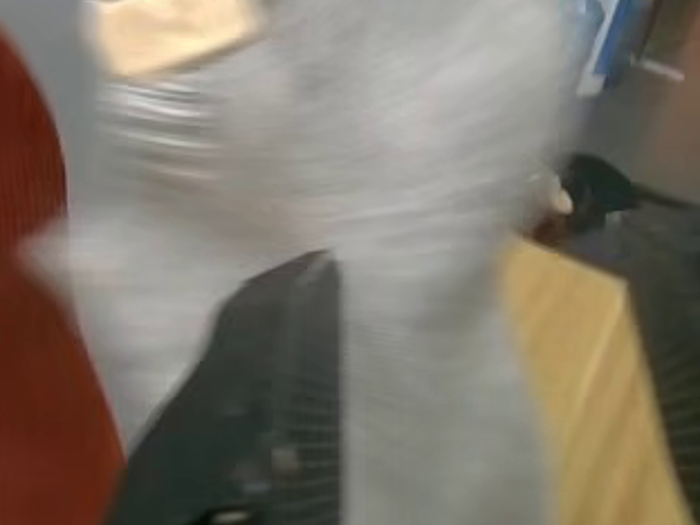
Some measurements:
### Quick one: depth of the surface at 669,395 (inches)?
Roughly 3.2 in.

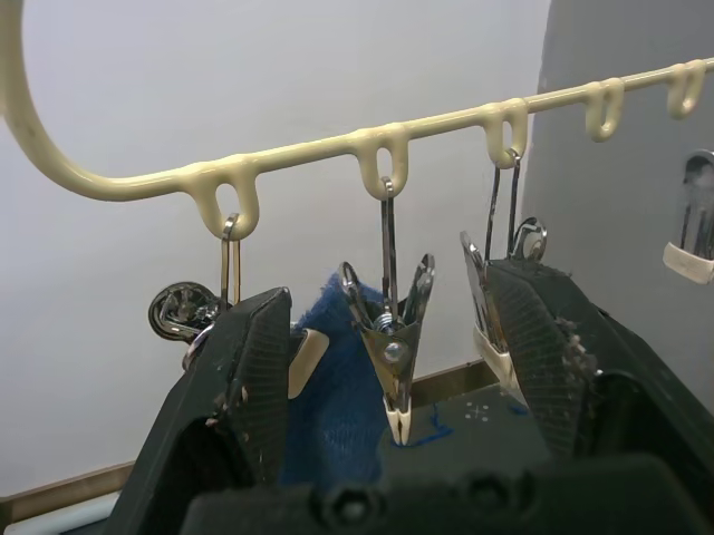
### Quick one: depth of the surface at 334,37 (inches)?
Roughly 23.5 in.

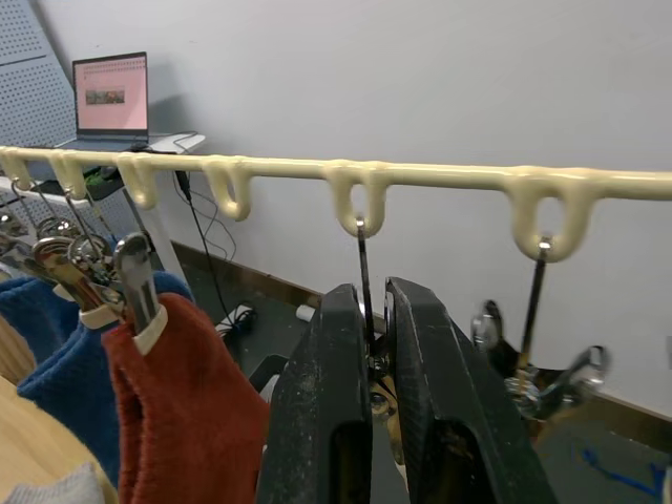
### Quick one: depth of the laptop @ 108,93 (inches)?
Roughly 45.5 in.

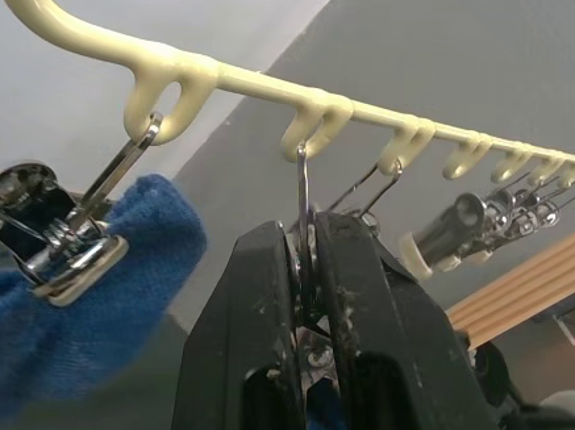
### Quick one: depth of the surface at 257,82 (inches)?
Roughly 4.7 in.

